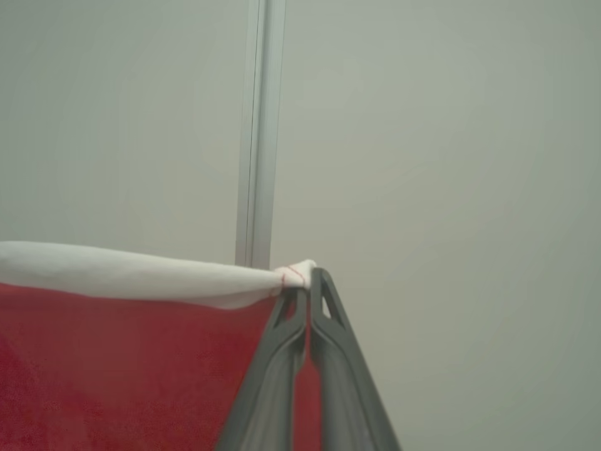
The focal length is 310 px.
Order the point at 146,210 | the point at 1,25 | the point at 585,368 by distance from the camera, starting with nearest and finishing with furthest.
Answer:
the point at 585,368, the point at 146,210, the point at 1,25

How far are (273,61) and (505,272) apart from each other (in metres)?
0.482

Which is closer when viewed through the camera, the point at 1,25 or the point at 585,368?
the point at 585,368

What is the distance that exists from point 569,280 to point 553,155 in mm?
179

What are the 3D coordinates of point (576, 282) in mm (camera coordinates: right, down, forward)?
(388, 79, 414)

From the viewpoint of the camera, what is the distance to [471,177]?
0.452 metres

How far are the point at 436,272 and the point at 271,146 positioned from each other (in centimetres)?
32.4

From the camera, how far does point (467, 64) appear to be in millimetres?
464

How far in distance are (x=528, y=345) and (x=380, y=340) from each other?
0.688ft

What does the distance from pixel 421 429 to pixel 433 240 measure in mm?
290

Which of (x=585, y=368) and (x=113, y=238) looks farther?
(x=113, y=238)

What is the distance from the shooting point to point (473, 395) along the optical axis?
1.418ft

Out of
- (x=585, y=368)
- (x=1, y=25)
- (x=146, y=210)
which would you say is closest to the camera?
(x=585, y=368)

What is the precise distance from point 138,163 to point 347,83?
1.276ft

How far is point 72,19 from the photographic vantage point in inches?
23.63

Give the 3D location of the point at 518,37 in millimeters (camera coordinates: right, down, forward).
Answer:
(314, -272, 451)

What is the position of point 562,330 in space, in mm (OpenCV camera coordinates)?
(372, 148, 414)

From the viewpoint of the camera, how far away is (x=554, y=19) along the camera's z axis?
1.449 feet

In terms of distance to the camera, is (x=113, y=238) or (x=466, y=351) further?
(x=113, y=238)

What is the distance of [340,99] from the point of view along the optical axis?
49.9 cm

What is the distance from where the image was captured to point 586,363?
0.404 meters

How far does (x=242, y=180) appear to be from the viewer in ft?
1.734

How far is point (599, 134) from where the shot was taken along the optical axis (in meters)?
0.421
